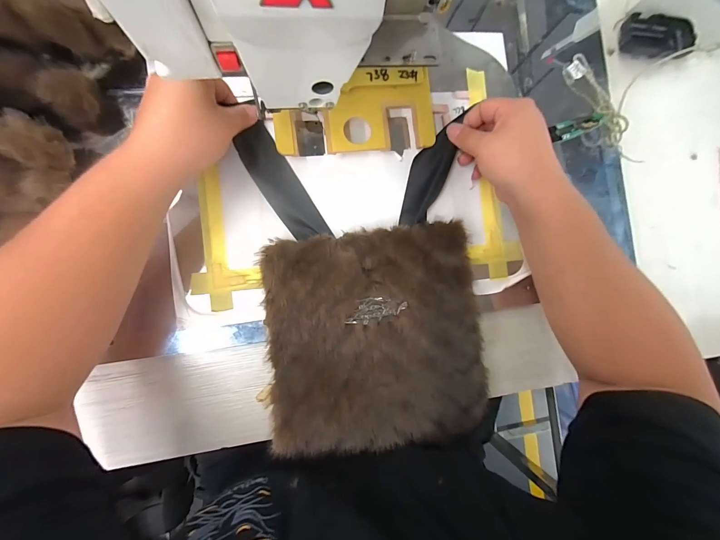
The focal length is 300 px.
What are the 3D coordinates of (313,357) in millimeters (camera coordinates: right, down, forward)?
(-50, 95, 328)

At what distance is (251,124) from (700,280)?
25.67 inches

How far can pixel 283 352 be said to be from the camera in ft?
1.06

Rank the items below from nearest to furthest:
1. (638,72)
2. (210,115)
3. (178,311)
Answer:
(210,115) < (178,311) < (638,72)

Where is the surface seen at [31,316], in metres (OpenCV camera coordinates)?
(-0.241, 0.034, 0.222)

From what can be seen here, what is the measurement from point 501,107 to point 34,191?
455mm

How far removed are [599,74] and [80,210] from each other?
634mm

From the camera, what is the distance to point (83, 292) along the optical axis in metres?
0.24

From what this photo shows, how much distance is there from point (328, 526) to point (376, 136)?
14.62 inches

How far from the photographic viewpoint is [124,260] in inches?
10.26

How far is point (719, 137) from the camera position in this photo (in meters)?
0.46

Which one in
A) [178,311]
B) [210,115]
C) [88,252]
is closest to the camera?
[88,252]

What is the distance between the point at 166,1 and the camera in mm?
163

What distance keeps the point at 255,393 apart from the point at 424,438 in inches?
8.06

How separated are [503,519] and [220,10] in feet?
1.28

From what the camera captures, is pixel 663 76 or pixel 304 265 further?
pixel 663 76

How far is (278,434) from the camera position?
0.30 m

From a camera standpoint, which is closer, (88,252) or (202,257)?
(88,252)

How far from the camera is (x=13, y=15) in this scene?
0.25 m

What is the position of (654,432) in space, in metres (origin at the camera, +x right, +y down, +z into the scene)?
(0.244, 0.135, 0.250)

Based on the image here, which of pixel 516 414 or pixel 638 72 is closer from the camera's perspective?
pixel 638 72

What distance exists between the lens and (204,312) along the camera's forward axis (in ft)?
1.08

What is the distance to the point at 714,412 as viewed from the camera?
266 mm
